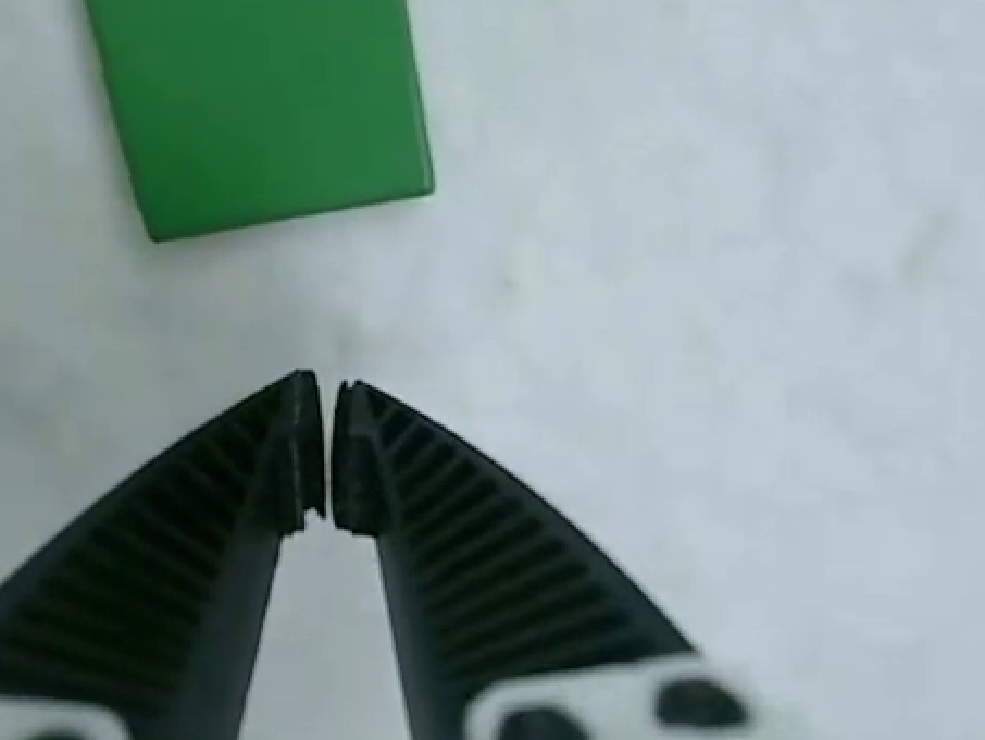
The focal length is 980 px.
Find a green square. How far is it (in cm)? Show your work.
Location: (251, 25)
Edge pixels: (109, 94), (410, 35)
Apparent size = sqrt((410 - 109)**2 + (94 - 35)**2) = 307 px
Physical size ~ 3.5 cm
Distance = focal length * physical size / apparent size = 980 * 3.5 / 307 = 11.2 cm
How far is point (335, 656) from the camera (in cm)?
14.8
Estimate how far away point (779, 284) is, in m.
0.131
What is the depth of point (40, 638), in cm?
8.5
